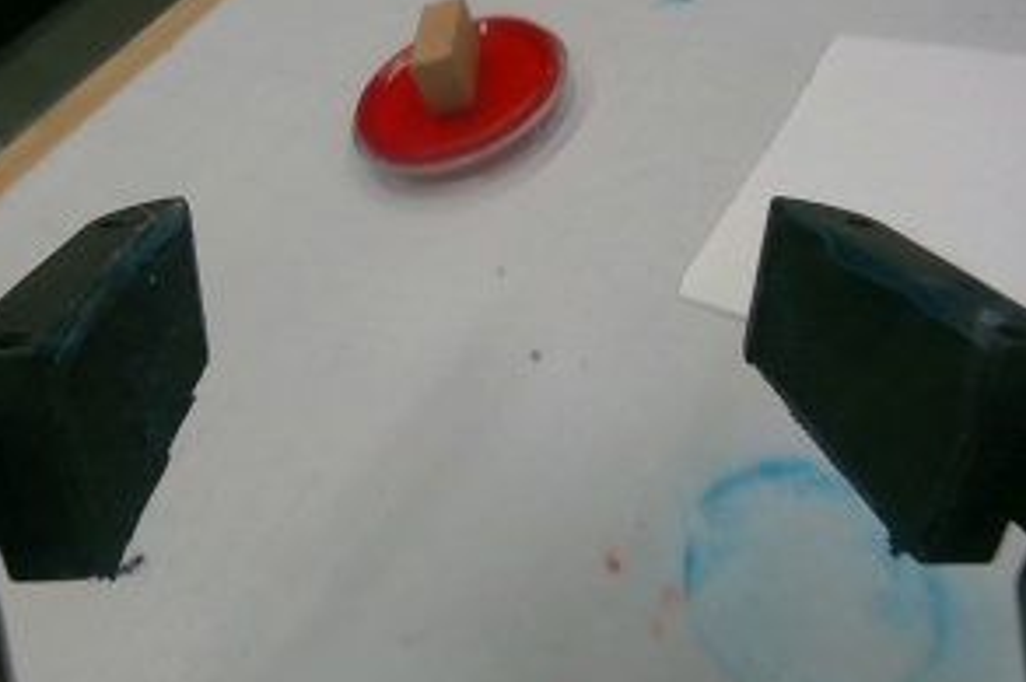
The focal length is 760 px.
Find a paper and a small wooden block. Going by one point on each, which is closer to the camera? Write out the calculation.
Paper: pixel (1006, 155), depth ≈ 18.7 cm
Small wooden block: pixel (446, 43), depth ≈ 24.2 cm
Depths: 18.7 < 24.2
Closer to the camera: paper
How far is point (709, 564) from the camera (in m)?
0.154
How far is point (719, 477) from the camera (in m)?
0.164
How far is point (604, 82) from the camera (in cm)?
26.2
